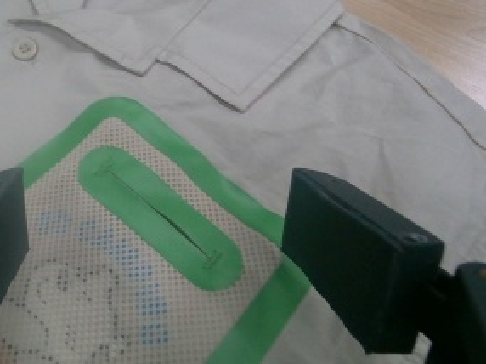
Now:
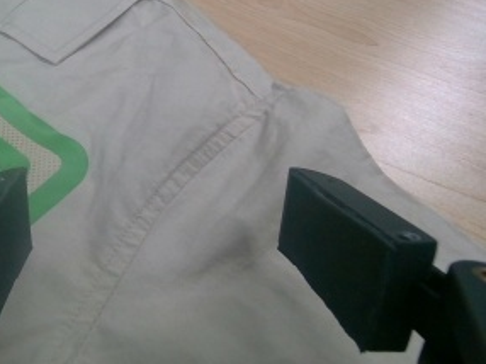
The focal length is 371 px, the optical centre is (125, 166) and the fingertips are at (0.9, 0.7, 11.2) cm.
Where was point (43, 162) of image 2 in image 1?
[257, 251]
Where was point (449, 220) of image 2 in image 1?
out of view
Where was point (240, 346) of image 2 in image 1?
out of view
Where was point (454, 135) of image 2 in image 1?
out of view
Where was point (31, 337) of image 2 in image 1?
out of view
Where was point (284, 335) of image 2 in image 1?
out of view
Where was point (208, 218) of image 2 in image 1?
out of view
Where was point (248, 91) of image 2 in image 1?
out of view
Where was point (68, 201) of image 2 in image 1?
[304, 312]
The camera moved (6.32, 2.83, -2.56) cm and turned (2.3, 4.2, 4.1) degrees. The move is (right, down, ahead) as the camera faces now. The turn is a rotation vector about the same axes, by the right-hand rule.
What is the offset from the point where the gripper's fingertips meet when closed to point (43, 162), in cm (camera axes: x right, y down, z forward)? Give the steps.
In image 1: (257, 251)
Lens distortion: small
With the camera's turn undone = (257, 251) rotated by (-2.3, -4.2, -4.1) degrees = (234, 256)
Parallax in x = 234 - 43 = 191 px
Pixels from centre = 234 - 125 = 109 px
Depth = (focal length * move right - pixels from centre * move ahead) / parallax = (371 * 6.32 - 109 * (-2.56)) / 191 = (2344.72 - (-279.04)) / 191 = 2623.76 / 191 = 13.7 cm
Right of the camera = (x - centre x) * depth / focal length = (43 - 125) * 13.7 / 371 = -3.0 cm
Down from the camera = (y - centre y) * depth / focal length = (162 - 166) * 13.7 / 371 = -0.1 cm
Offset = (right, down, depth) - fingertips = (-3.0, -0.1, 13.7) - (0.9, 0.7, 11.2) = (-3.9, -0.8, 2.5) cm
Would closing now pinch that exact spot? no
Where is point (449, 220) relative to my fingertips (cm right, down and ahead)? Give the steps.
In image 1: out of view, so can't triangulate
Estimated depth: about 12.6 cm
Right of the camera = (x - centre x) * depth / focal length = (449 - 125) * 12.6 / 371 = 11.0 cm
Down from the camera = (y - centre y) * depth / focal length = (220 - 166) * 12.6 / 371 = 1.8 cm
Offset = (right, down, depth) - fingertips = (11.0, 1.8, 12.6) - (0.9, 0.7, 11.2) = (10.1, 1.1, 1.4) cm
Would closing now pinch that exact spot? no
